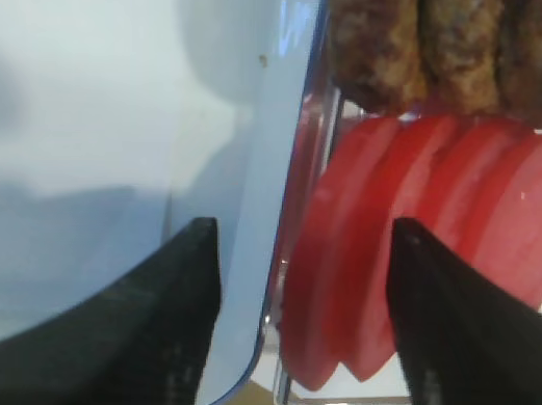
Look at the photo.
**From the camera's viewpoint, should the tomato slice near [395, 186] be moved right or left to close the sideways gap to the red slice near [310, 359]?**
left

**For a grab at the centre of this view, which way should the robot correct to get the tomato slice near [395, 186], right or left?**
right

